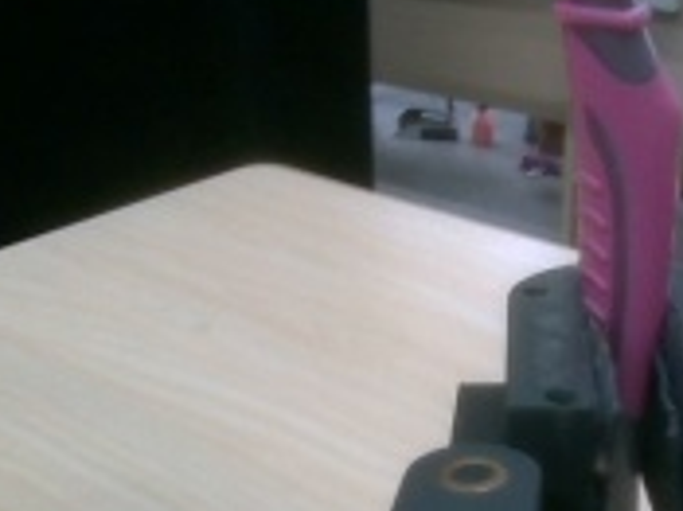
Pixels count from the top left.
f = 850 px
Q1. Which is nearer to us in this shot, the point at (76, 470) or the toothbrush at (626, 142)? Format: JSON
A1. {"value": "toothbrush at (626, 142)"}

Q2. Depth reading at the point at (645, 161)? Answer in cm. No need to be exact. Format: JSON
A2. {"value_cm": 7}

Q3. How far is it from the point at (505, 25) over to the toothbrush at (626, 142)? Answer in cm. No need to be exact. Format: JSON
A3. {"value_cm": 179}

